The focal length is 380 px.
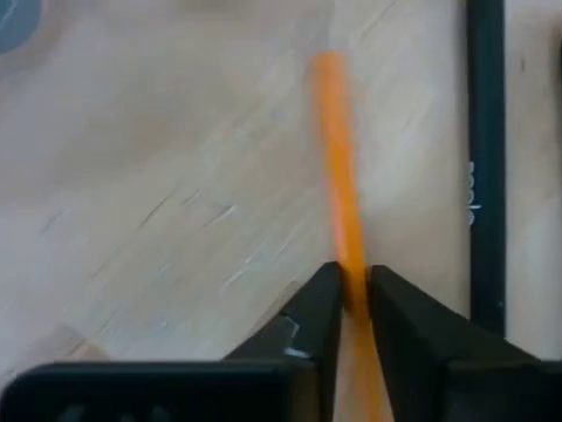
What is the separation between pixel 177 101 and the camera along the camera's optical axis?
8.6 centimetres

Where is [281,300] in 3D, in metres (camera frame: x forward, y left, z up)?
(0.090, 0.000, -0.021)

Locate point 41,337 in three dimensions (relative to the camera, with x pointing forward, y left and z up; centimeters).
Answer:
(9.3, 5.5, -2.9)

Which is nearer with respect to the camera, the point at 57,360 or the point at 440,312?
the point at 440,312

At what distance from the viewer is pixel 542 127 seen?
0.082 m

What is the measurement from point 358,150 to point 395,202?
0.57 inches

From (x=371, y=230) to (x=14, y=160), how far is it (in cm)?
8.1

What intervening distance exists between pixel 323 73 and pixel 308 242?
0.038 m

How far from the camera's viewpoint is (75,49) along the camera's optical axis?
8.6cm

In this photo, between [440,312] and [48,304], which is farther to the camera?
[48,304]

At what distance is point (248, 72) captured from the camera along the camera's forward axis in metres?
0.084

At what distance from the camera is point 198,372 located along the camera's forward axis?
35 millimetres

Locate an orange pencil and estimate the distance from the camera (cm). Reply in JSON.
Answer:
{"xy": [338, 165], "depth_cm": 8.4}

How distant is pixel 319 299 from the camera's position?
0.079 metres

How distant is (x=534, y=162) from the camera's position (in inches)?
3.25

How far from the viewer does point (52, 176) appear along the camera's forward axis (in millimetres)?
89

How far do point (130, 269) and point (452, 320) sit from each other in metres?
0.071
